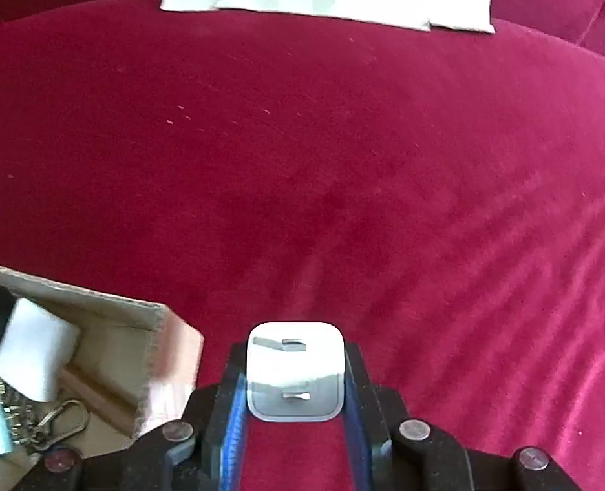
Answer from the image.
<question>Depth to the spot at x=602, y=39, please. I need it in cm. Number only.</question>
<answer>30.0</answer>
<question>If you measured straight from the spot at x=602, y=39 to the spot at x=141, y=86 with a ruler, what would you get, in cm? Number only.</question>
<answer>47.0</answer>
<question>Identify whichever of the spot at x=499, y=490 and the spot at x=84, y=4 lies farther from the camera.</question>
<answer>spot at x=84, y=4</answer>
<question>How far from the camera would you say the spot at x=97, y=62 is, in cm? Number only.</question>
<answer>28.6</answer>
<question>How far is the spot at x=426, y=236 from me, looking through this camera, in cm? Number only.</question>
<answer>22.8</answer>
<question>Which object lies further away from the lens, the spot at x=141, y=86 or the spot at x=251, y=240?</question>
<answer>spot at x=141, y=86</answer>
<question>Give an estimate of the distance between the spot at x=499, y=490 and the spot at x=97, y=62. I need it in cm. Number only.</question>
<answer>37.7</answer>
